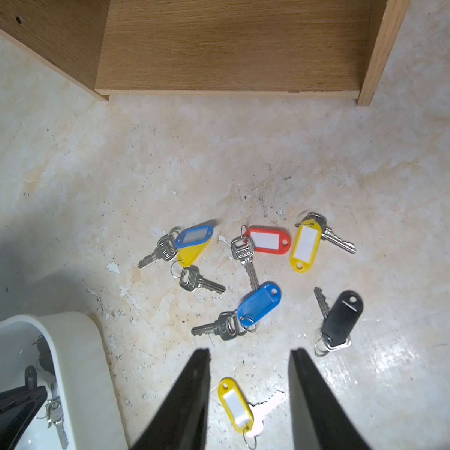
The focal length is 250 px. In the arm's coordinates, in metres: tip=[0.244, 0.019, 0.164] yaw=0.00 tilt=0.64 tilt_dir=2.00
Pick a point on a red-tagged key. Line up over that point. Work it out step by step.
Red-tagged key: pixel (272, 239)
Where the gripper would land: (287, 295)
Error right in the image ≈ -0.014 m
Error up in the image ≈ 0.051 m
Image right, in the arm's axes = (cos(yaw), sin(yaw)) = (cos(0.00), sin(0.00)) = (1.000, 0.000)
Image up, in the arm's axes = (-sin(yaw), cos(yaw)) = (0.000, 1.000)
Move = error right * image right + error up * image up = -0.014 * (1.000, 0.000) + 0.051 * (0.000, 1.000) = (-0.014, 0.051) m
Target = tip + move = (0.244, 0.019) + (-0.014, 0.051) = (0.230, 0.070) m
Distance to move = sqrt((-0.014)^2 + 0.051^2) = 0.053 m
Already lined up (within 0.02 m)? 0.053 >= 0.02, so no
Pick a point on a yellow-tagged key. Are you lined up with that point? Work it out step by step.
Yellow-tagged key: pixel (231, 397)
Where the gripper would land: (287, 295)
Error right in the image ≈ -0.055 m
Error up in the image ≈ -0.095 m
Image right, in the arm's axes = (cos(yaw), sin(yaw)) = (cos(0.00), sin(0.00)) = (1.000, 0.000)
Image up, in the arm's axes = (-sin(yaw), cos(yaw)) = (0.000, 1.000)
Move = error right * image right + error up * image up = -0.055 * (1.000, 0.000) + (-0.095) * (0.000, 1.000) = (-0.055, -0.095) m
Target = tip + move = (0.244, 0.019) + (-0.055, -0.095) = (0.189, -0.076) m
Distance to move = sqrt((-0.055)^2 + (-0.095)^2) = 0.110 m
Lined up (within 0.02 m)? 0.110 >= 0.02, so no
